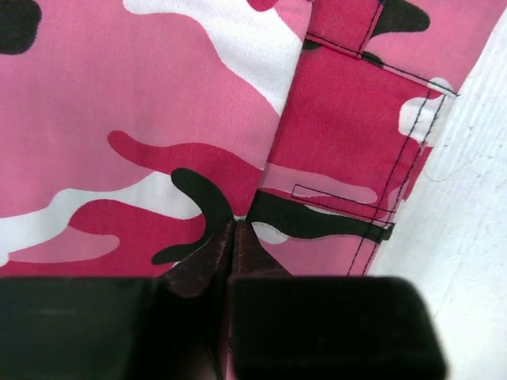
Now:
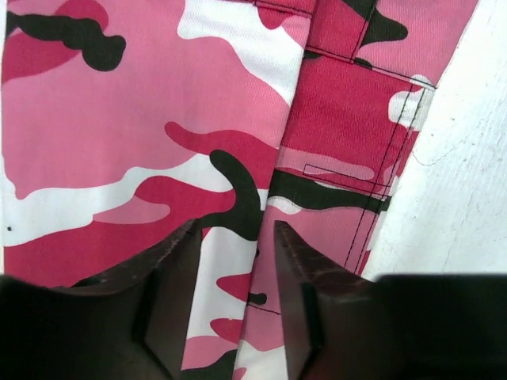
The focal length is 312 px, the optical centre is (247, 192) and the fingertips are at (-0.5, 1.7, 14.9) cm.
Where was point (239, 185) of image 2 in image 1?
[210, 210]
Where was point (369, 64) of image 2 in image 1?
[380, 61]
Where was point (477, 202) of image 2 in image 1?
[487, 223]
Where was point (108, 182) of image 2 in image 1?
[28, 210]
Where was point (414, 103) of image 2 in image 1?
[431, 113]
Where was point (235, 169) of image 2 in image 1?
[206, 191]
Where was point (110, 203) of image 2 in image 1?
[33, 238]
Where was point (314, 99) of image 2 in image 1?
[308, 103]
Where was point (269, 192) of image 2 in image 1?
[248, 218]
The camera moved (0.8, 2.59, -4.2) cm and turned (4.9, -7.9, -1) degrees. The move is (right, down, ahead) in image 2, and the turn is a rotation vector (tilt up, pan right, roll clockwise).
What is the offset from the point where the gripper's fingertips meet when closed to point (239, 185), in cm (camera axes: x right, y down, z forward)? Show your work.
In image 1: (210, 210)
Lens distortion: small
Without the rotation = (210, 210) rotated by (-4.9, 7.9, 1) degrees = (253, 237)
Parallax in y = 237 - 185 = 52 px
Pixels from centre = 237 - 192 = 45 px
Depth = (focal length * move down - pixels from centre * move ahead) / parallax = (312 * 2.59 - 45 * (-4.2)) / 52 = (808.08 - (-189)) / 52 = 997.08 / 52 = 19.2 cm
Right of the camera = (x - centre x) * depth / focal length = (239 - 247) * 19.2 / 312 = -0.5 cm
Down from the camera = (y - centre y) * depth / focal length = (185 - 192) * 19.2 / 312 = -0.4 cm
From the fingertips = (right, down, depth) - fingertips = (-0.5, -0.4, 19.2) - (-0.5, 1.7, 14.9) = (0.0, -2.1, 4.3) cm
Between the fingers? no
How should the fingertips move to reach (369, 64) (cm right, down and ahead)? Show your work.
In image 1: (380, 61)
Lens distortion: small
Without the rotation = (380, 61) rotated by (-4.9, 7.9, 1) degrees = (431, 86)
Parallax in x = 431 - 369 = 62 px
Pixels from centre = 431 - 247 = 184 px
Depth = (focal length * move right - pixels from centre * move ahead) / parallax = (312 * 0.8 - 184 * (-4.2)) / 62 = (249.6 - (-772.8)) / 62 = 1022.4 / 62 = 16.5 cm
Right of the camera = (x - centre x) * depth / focal length = (369 - 247) * 16.5 / 312 = 6.5 cm
Down from the camera = (y - centre y) * depth / focal length = (64 - 192) * 16.5 / 312 = -6.8 cm
From the fingertips = (right, down, depth) - fingertips = (6.5, -6.8, 16.5) - (-0.5, 1.7, 14.9) = (7.0, -8.5, 1.6) cm
Between the fingers? no
